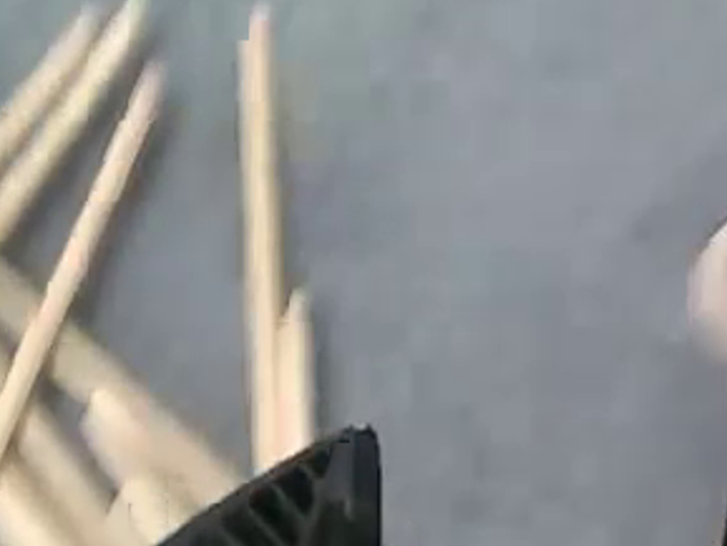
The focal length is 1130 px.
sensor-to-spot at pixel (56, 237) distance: 283 millimeters
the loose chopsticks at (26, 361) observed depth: 273 millimeters
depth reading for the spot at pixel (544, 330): 271 millimeters
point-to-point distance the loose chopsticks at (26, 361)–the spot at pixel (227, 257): 52 millimeters
